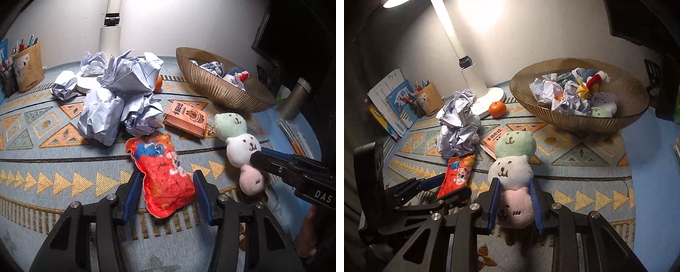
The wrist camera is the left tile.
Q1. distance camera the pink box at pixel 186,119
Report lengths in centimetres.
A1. 16.9

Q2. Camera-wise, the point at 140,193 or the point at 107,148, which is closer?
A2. point at 140,193

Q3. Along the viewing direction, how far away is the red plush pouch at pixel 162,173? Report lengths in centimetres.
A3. 11.1

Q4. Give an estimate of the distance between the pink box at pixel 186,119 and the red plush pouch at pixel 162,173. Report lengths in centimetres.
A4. 8.7

